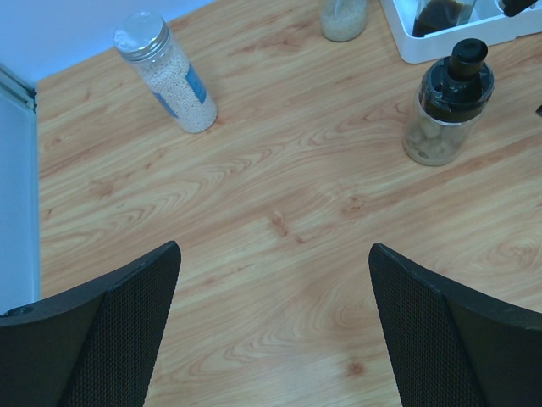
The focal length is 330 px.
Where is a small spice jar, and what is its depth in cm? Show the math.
Position in the image: (343, 17)
Opposite edges: (320, 20), (366, 20)
Size in pixels = 366 - 320 = 46 px
Actual size ≈ 6.2 cm
Distance = focal length · actual size / size in pixels = 330 · 6.2 / 46 = 44.5 cm
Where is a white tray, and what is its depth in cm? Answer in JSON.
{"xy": [489, 25], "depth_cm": 38.0}
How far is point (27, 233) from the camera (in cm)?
50.7
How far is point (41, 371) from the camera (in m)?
0.062
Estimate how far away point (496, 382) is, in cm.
6.5
